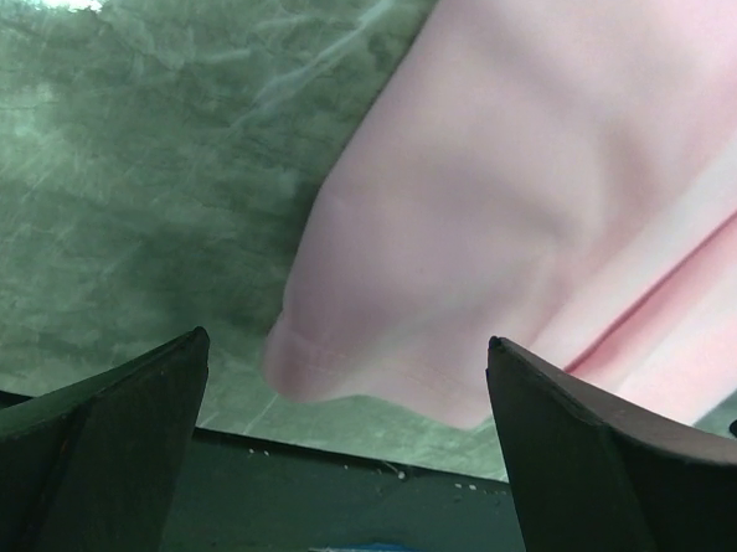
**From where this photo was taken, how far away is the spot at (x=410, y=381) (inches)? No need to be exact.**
7 in

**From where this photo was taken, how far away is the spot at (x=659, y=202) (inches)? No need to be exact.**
7 in

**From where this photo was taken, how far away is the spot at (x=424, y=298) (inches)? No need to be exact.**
7 in

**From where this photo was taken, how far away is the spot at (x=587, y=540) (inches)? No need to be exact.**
3 in

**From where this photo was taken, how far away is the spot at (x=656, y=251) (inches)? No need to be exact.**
7 in

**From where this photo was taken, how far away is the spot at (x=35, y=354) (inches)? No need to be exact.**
6 in

